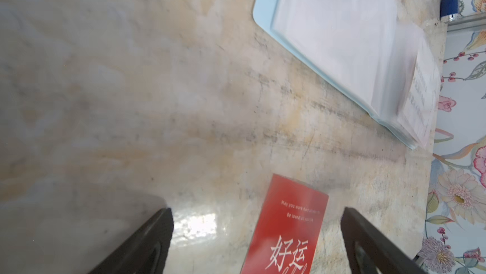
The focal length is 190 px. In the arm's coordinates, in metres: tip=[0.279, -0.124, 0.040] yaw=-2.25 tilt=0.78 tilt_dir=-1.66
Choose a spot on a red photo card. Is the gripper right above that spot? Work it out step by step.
Red photo card: at (278, 262)
Going straight down, the gripper lands at: (225, 195)
Error right in the image: about 0.048 m
Error up in the image: about -0.067 m
Image right, in the arm's axes = (cos(yaw), sin(yaw)) = (cos(-2.25), sin(-2.25)) = (-0.628, -0.778)
Image up, in the arm's axes = (-sin(yaw), cos(yaw)) = (0.778, -0.628)
Move = error right * image right + error up * image up = 0.048 * (-0.628, -0.778) + (-0.067) * (0.778, -0.628) = (-0.082, 0.005) m
New position = tip + move = (0.279, -0.124) + (-0.082, 0.005) = (0.197, -0.119) m
Length of the move = sqrt((-0.082)^2 + 0.005^2) = 0.082 m
Lined up (within 0.02 m)? 0.082 >= 0.02, so no
